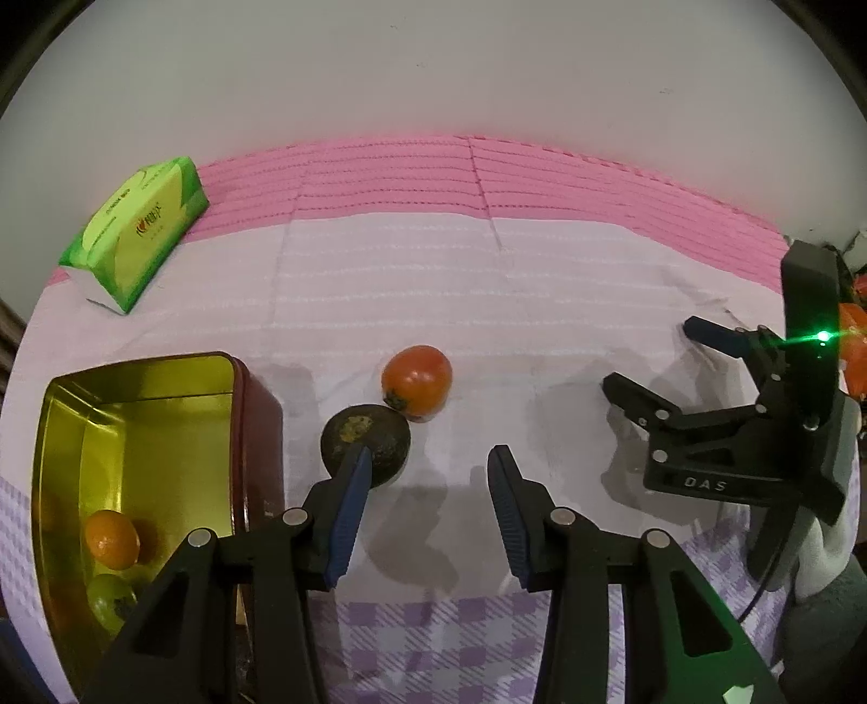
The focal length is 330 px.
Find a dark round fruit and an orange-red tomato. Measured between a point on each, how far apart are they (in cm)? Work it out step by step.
Dark round fruit: at (380, 429), depth: about 13.9 cm
Orange-red tomato: at (416, 377), depth: about 14.8 cm
Difference in the image plane: about 2.6 cm
Depth difference = 14.8 - 13.9 = 0.9 cm
Distance = sqrt(difference in the image plane^2 + depth difference^2) = sqrt(2.6^2 + 0.9^2) = 2.8 cm
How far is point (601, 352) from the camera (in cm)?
19.2
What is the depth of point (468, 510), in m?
0.148
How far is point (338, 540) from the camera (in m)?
0.072
